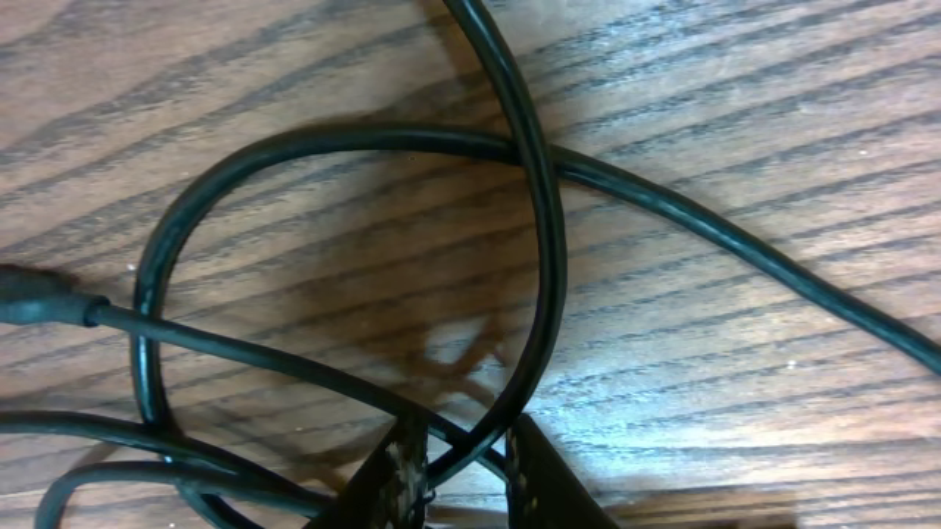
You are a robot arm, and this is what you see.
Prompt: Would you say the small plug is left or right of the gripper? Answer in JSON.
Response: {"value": "left"}

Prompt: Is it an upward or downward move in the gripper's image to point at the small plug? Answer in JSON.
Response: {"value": "up"}

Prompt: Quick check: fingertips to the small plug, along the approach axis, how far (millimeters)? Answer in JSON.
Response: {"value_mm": 16}

